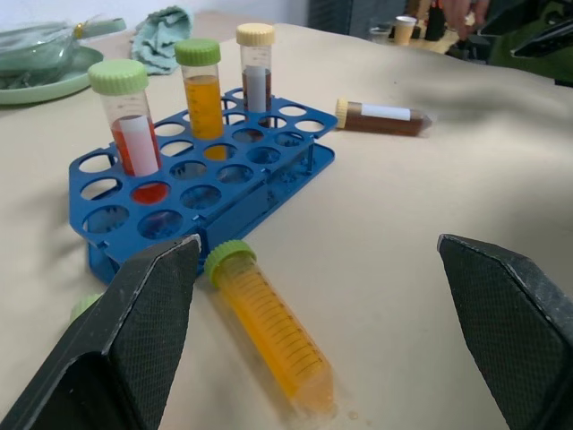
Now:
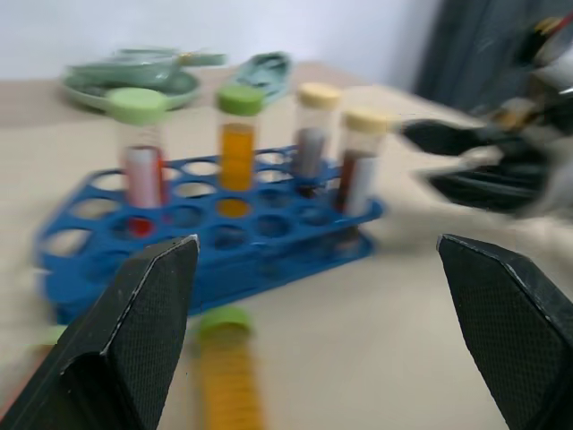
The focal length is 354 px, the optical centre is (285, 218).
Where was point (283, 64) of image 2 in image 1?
[184, 18]
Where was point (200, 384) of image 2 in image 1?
[226, 311]
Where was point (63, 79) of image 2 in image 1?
out of view
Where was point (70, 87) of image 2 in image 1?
out of view
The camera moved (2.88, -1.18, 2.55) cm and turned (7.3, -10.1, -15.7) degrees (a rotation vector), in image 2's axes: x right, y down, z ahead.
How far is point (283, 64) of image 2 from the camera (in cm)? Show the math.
Same point in image 1: (184, 18)
Lens distortion: small
Without the rotation = (184, 18) rotated by (-7.3, 10.1, 15.7) degrees = (299, 67)
Parallax in x = 299 - 283 = 16 px
Pixels from centre = 299 - 285 = 14 px
Depth = (focal length · move right - pixels from centre · move ahead) / parallax = (354 · 2.88 - 14 · 2.55) / 16 = (1019.52 - 35.7) / 16 = 983.82 / 16 = 61.5 cm
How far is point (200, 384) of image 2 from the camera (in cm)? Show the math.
Same point in image 1: (226, 311)
Lens distortion: small
Without the rotation = (226, 311) rotated by (-7.3, 10.1, 15.7) degrees = (258, 347)
Parallax in x = 258 - 200 = 58 px
Pixels from centre = 258 - 285 = -27 px
Depth = (focal length · move right - pixels from centre · move ahead) / parallax = (354 · 2.88 - (-27) · 2.55) / 58 = (1019.52 - (-68.85)) / 58 = 1088.37 / 58 = 18.8 cm
